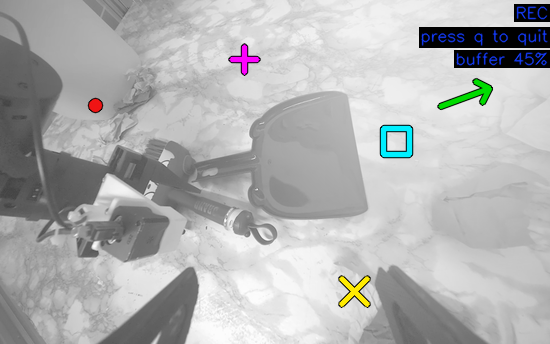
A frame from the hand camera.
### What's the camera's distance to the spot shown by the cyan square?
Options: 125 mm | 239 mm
239 mm

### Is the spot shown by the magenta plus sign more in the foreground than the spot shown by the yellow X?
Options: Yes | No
No

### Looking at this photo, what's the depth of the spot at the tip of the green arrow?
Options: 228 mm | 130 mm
228 mm

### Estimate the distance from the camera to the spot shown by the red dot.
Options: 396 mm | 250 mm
396 mm

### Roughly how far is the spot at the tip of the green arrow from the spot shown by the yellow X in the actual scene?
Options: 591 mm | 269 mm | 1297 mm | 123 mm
269 mm

